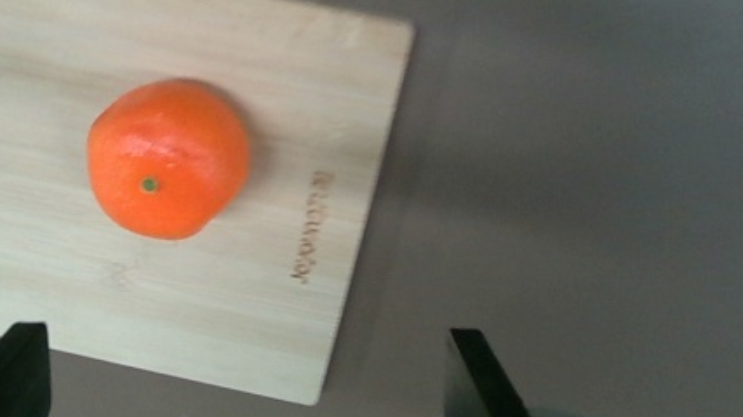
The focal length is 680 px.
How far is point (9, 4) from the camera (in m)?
0.334
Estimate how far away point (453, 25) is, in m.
0.331
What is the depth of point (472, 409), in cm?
12.6
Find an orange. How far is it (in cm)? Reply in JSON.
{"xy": [167, 146], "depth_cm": 29.4}
